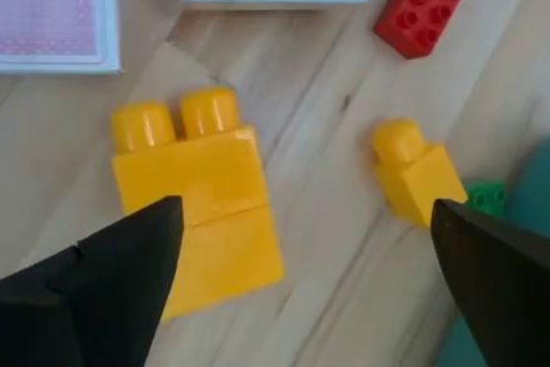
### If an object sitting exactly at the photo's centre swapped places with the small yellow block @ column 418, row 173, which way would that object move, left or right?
right

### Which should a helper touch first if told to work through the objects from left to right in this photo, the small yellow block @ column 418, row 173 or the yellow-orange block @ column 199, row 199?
the yellow-orange block

